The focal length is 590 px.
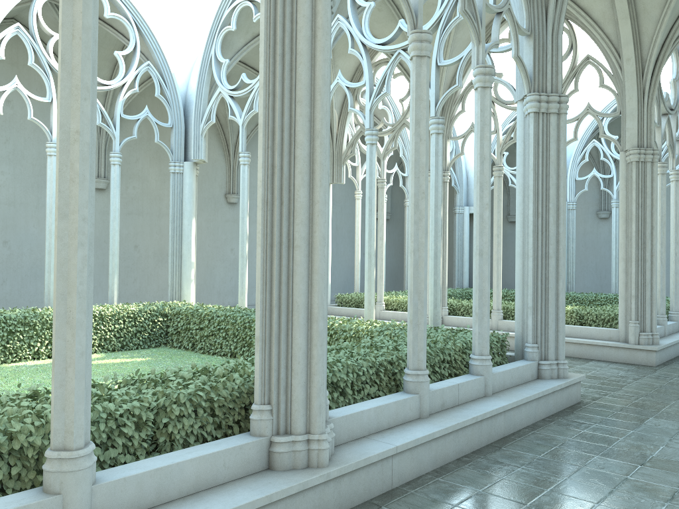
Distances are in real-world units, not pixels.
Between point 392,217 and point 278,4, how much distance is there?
22479 millimetres

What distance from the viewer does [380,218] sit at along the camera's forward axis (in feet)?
50.7

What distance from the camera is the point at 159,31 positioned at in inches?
582

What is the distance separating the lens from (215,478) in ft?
12.5

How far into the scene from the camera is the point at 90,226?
3.25 m

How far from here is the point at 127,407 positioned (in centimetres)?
382

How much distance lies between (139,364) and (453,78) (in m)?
9.54

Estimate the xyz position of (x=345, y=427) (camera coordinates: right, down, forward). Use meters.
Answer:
(0.05, 1.41, 4.77)

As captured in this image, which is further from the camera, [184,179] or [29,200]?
[29,200]

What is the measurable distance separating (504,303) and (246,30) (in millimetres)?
8587

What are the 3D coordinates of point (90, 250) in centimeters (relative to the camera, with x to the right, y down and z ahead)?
(-138, -2, 325)

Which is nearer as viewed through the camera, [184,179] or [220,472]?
[220,472]

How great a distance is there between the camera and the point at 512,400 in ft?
20.8

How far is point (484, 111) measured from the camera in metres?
6.62

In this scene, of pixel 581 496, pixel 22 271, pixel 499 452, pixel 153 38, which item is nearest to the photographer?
pixel 581 496

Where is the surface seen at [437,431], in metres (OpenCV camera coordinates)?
(0.86, 1.55, 5.16)

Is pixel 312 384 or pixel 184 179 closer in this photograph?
pixel 312 384

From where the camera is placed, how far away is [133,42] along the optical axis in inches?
495

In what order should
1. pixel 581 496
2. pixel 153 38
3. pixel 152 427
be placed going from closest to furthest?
pixel 152 427 < pixel 581 496 < pixel 153 38

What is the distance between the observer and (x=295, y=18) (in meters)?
4.26

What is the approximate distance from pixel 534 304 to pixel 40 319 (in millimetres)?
8121

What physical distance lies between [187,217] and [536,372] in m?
8.59

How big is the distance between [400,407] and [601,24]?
9.43 meters
